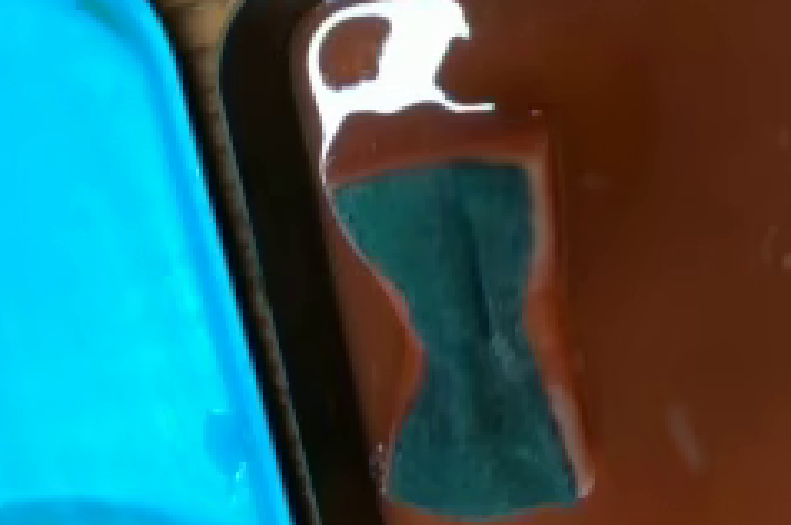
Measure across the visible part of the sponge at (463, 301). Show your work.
Physical span ~ 8.9 cm
Edge pixels: (437, 157), (504, 517)
Apparent span = sqrt((504 - 437)**2 + (517 - 157)**2) = 366 px
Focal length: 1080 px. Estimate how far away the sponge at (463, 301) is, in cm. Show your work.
Distance from the camera = focal length * physical span / apparent span = 1080 * 8.9 / 366 = 26.3 cm
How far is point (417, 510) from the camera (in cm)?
29.4
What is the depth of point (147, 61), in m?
0.27
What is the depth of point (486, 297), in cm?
24.6
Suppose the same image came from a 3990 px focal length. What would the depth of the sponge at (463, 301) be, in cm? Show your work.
Distance from the camera = focal length * physical span / apparent span = 3990 * 8.9 / 366 = 97.0 cm
